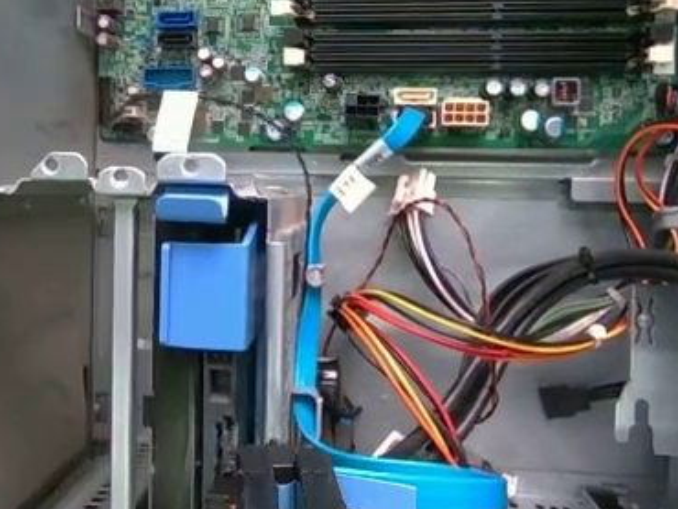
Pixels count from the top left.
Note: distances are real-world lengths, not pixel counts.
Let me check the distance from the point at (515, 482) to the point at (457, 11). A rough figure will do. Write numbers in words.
Twenty centimetres

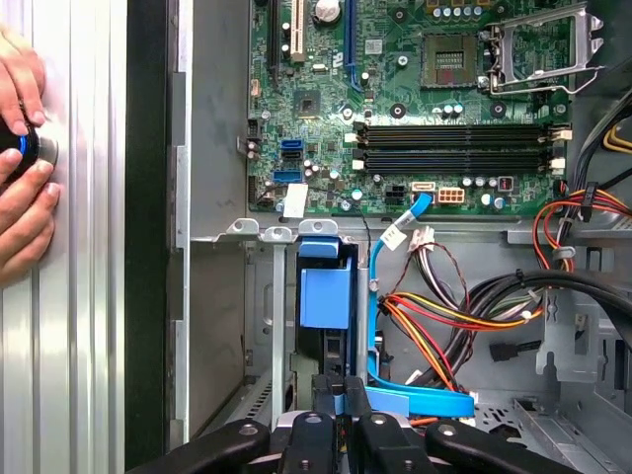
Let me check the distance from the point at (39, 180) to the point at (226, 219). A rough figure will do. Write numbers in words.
Nineteen centimetres

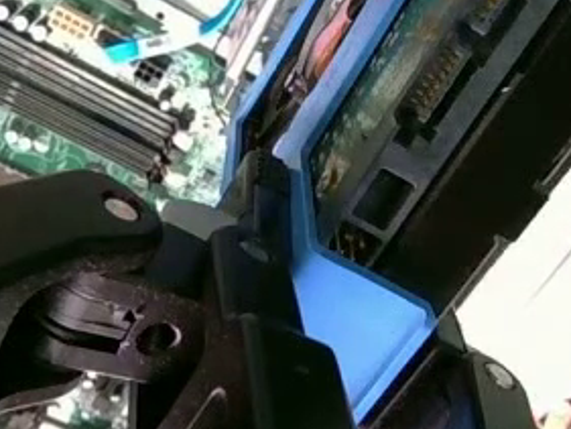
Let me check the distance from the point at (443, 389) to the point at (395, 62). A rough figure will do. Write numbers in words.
Six centimetres

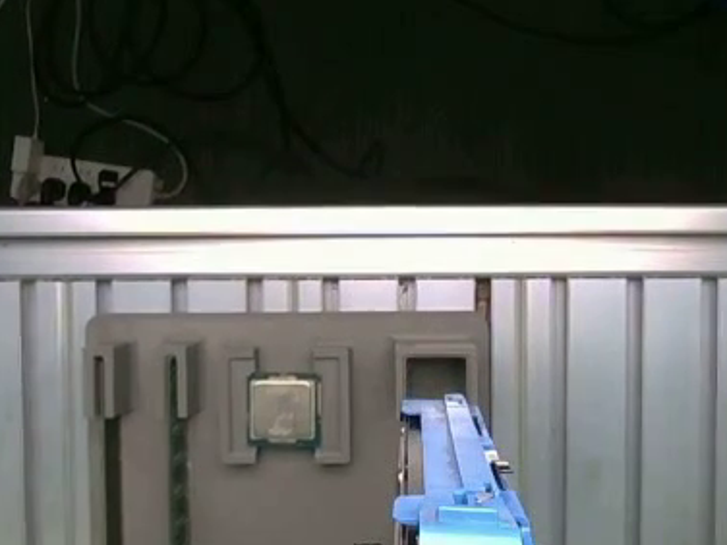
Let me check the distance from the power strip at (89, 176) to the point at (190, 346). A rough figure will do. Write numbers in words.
Ninety-five centimetres

